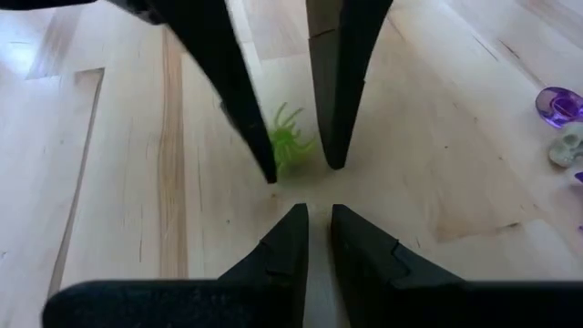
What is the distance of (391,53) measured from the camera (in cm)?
16.7

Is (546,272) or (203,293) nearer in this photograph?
(203,293)

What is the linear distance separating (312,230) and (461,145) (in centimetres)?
7.7

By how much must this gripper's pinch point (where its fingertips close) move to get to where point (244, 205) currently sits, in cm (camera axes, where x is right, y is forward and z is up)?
(-3.0, 0.6, 0.4)

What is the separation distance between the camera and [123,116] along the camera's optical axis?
0.146 m

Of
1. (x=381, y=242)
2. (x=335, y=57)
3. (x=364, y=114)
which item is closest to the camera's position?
(x=381, y=242)

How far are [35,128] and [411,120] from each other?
182 mm

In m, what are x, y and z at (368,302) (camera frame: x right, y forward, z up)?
(0.018, 0.070, -0.033)

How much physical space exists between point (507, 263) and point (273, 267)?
87 mm

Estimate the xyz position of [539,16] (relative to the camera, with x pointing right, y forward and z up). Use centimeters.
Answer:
(15.3, 18.2, 9.3)

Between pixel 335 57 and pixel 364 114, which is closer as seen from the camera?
pixel 335 57

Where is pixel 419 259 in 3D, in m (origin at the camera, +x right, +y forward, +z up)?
(0.029, 0.067, -0.021)

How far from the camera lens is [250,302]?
0.116 ft

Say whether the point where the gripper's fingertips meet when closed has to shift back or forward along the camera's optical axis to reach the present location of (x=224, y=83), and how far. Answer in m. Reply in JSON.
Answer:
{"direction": "back", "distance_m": 0.019}

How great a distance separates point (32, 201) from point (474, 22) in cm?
25.1

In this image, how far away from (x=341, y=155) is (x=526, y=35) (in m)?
0.150

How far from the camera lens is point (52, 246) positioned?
0.356 ft

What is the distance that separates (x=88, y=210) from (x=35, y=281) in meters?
0.028

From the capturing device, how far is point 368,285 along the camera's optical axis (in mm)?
70

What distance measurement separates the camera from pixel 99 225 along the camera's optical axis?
0.113 meters

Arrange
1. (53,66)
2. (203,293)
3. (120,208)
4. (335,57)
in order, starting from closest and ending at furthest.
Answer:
(203,293) < (335,57) < (120,208) < (53,66)

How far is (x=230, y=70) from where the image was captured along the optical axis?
8.9 centimetres

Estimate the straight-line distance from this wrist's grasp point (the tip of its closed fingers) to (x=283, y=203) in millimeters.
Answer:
16

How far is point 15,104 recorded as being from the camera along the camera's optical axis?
0.501ft

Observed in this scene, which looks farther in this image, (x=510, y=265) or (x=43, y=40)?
(x=43, y=40)

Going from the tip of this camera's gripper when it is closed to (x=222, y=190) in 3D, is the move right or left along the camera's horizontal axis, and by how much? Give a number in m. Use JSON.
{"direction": "left", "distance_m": 0.039}

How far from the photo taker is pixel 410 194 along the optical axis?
0.381ft
